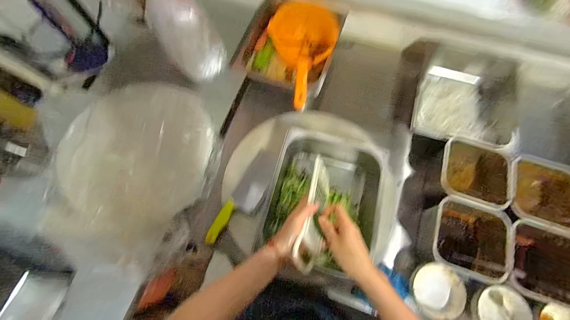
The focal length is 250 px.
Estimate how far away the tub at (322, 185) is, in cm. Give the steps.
Edges: (307, 137), (307, 272)
True size ≈ 35.1 cm
Size in pixels = 272 - 137 = 135 px
Distance from the camera = focal length × true size / size in pixels = 250 × 35.1 / 135 = 65.0 cm
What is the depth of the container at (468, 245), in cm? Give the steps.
Edges: (472, 201), (473, 278)
True size ≈ 18.5 cm
Size in pixels = √((473 - 472)² + (278 - 201)²) = 77 px
Distance from the camera = focal length × true size / size in pixels = 250 × 18.5 / 77 = 60.1 cm
